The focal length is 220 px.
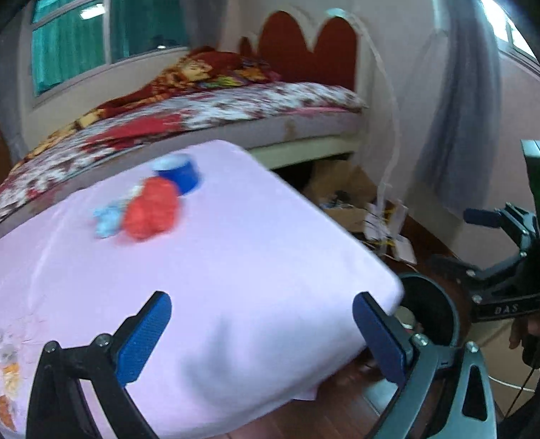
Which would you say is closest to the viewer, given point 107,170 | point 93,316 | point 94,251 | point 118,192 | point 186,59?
point 93,316

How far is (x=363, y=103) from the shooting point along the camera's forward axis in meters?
0.815

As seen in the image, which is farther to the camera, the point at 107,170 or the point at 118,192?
the point at 107,170

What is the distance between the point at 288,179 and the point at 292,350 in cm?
107.4

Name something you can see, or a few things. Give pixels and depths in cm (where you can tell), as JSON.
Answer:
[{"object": "pink-covered table", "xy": [230, 273], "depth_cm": 22.2}, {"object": "blue tape roll", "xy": [177, 172], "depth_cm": 31.9}, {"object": "light blue scrap", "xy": [106, 220], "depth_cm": 26.8}, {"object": "grey cloth", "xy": [458, 113]}]

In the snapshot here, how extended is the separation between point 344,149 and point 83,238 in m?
1.027

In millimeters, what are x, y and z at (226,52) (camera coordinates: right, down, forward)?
(-296, -1203, 1206)

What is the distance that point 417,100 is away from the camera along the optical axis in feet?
2.136

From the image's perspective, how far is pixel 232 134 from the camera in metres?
0.626

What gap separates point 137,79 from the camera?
4.316 ft

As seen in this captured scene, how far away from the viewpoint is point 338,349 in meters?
0.161

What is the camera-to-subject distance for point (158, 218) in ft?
0.845

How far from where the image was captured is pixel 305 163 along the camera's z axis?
1.093 meters

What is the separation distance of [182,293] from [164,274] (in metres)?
0.038

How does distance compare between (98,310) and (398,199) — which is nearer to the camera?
(98,310)

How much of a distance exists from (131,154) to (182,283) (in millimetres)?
464

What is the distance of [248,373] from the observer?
142mm

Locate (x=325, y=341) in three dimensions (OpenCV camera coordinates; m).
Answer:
(0.049, 0.104, 0.163)
